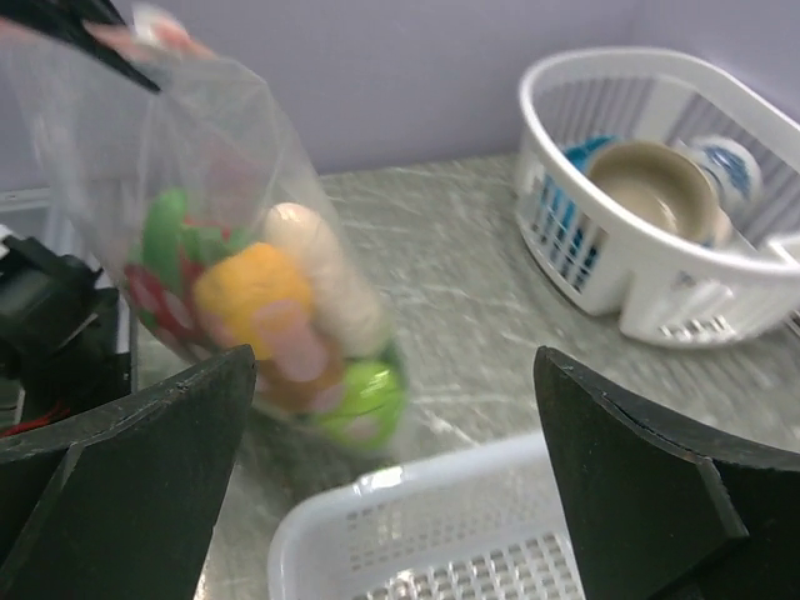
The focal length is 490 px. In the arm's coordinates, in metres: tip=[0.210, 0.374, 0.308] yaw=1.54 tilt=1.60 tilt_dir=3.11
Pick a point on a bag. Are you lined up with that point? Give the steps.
Bag: pixel (209, 236)
Where the gripper would land if lowered straight down: (367, 580)
Error right in the picture ≈ -0.100 m
Error up in the picture ≈ 0.117 m
Picture right, in the arm's axes = (cos(yaw), sin(yaw)) = (cos(1.54), sin(1.54)) = (0.031, 1.000)
Picture up, in the arm's axes = (-sin(yaw), cos(yaw)) = (-1.000, 0.031)
Move = error right × picture right + error up × picture up = -0.100 × (0.031, 1.000) + 0.117 × (-1.000, 0.031) = (-0.120, -0.096) m
Goal = tip + move = (0.210, 0.374) + (-0.120, -0.096) = (0.090, 0.278) m
Length of the move = √((-0.120)² + (-0.096)²) = 0.154 m
Lined up (within 0.02 m)? 0.154 ≥ 0.02, so no
